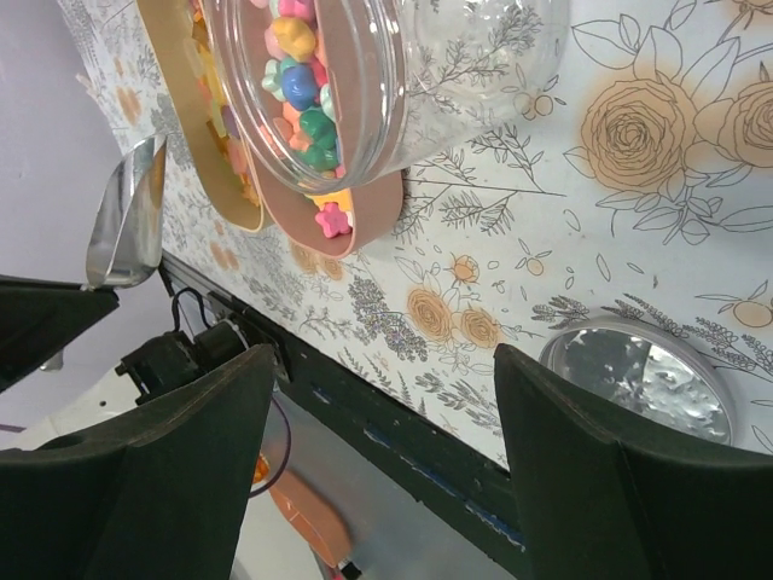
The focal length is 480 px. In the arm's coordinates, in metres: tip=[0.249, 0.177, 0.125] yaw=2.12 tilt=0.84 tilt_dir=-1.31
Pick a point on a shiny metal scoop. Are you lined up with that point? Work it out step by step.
Shiny metal scoop: pixel (125, 247)
Going straight down, the gripper lands at: (570, 232)
Offset right in the image ≈ -0.242 m
Offset up in the image ≈ -0.063 m
Image right, in the arm's axes = (cos(yaw), sin(yaw)) = (cos(2.12), sin(2.12)) = (-0.522, 0.853)
Image up, in the arm's axes = (-sin(yaw), cos(yaw)) = (-0.853, -0.522)
Move = offset right × image right + offset up × image up = -0.242 × (-0.522, 0.853) + (-0.063) × (-0.853, -0.522) = (0.180, -0.174) m
Goal = tip + move = (0.249, 0.177) + (0.180, -0.174) = (0.429, 0.003) m
Length of the move = √(0.180² + (-0.174)²) = 0.250 m
Lined up (within 0.02 m)? 0.250 ≥ 0.02, so no
